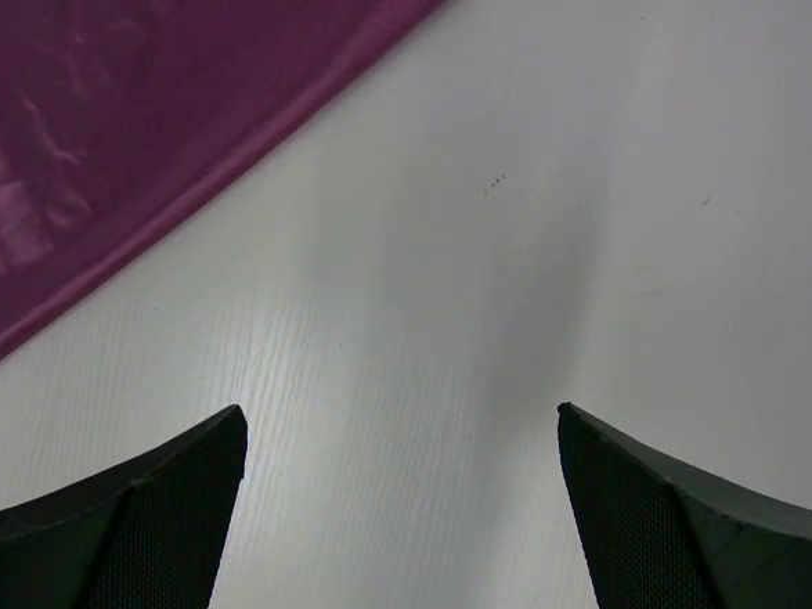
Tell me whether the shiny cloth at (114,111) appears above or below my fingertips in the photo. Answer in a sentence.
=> In the photo, the shiny cloth at (114,111) is above the fingertips.
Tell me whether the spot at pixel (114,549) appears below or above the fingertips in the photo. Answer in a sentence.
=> The spot at pixel (114,549) appears below the fingertips in the photo.
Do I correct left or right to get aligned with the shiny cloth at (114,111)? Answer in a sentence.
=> In the photo, the shiny cloth is found to the left of the gripper.
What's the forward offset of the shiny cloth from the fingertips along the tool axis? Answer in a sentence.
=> The shiny cloth lies ahead of the gripper tips, along the gripper axis, by 21.2 centimeters.
